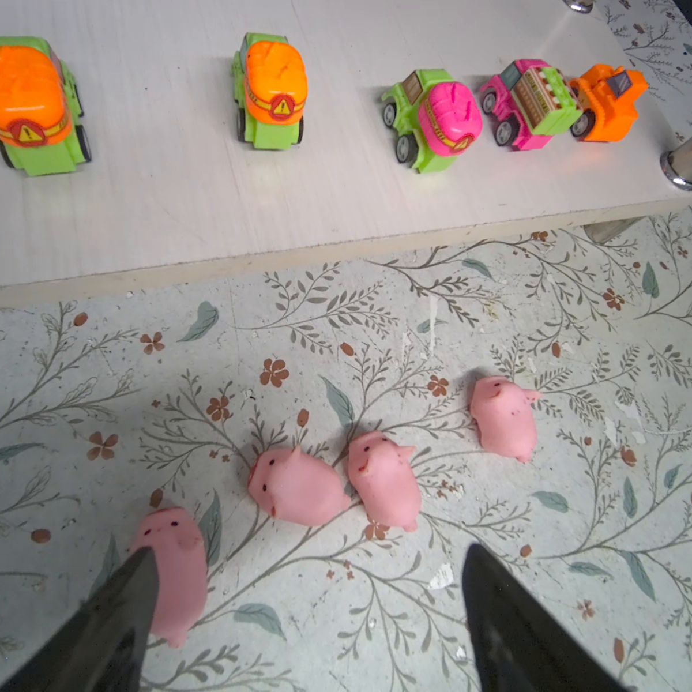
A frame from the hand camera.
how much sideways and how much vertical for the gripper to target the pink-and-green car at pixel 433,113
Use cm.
6.1 cm to the right, then 9.7 cm up
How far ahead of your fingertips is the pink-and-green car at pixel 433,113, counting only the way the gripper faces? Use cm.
approximately 14.7 cm
